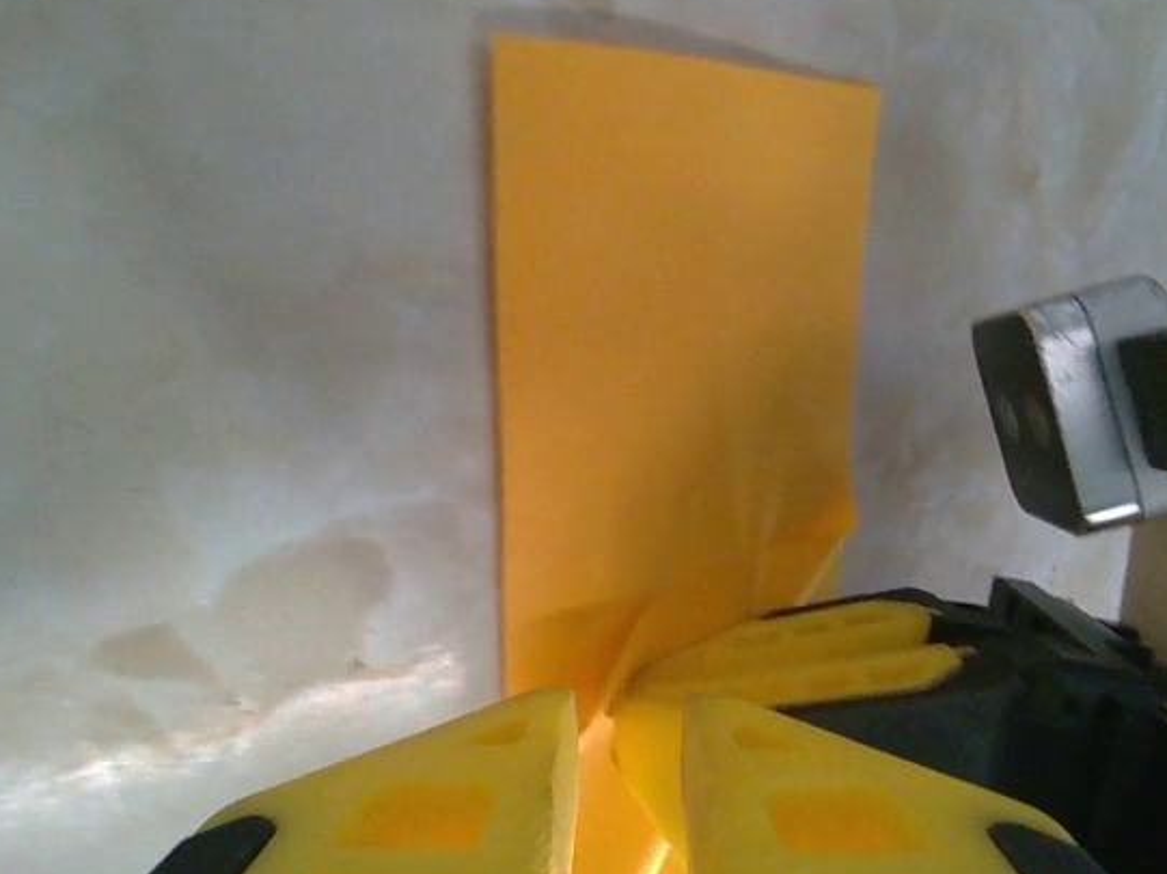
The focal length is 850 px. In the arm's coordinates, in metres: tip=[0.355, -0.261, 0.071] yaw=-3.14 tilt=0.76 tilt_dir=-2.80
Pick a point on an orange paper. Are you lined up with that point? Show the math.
Orange paper: pixel (684, 195)
Going straight down, the gripper lands at: (399, 581)
Error right in the image ≈ 0.058 m
Error up in the image ≈ 0.061 m
Image right, in the arm's axes = (cos(yaw), sin(yaw)) = (cos(-3.14), sin(-3.14)) = (-1.000, -0.002)
Image up, in the arm's axes = (-sin(yaw), cos(yaw)) = (0.002, -1.000)
Move = error right × image right + error up × image up = 0.058 × (-1.000, -0.002) + 0.061 × (0.002, -1.000) = (-0.058, -0.061) m
Goal = tip + move = (0.355, -0.261) + (-0.058, -0.061) = (0.297, -0.322) m
Length of the move = √((-0.058)² + (-0.061)²) = 0.084 m
Lined up (within 0.02 m)? 0.084 ≥ 0.02, so no
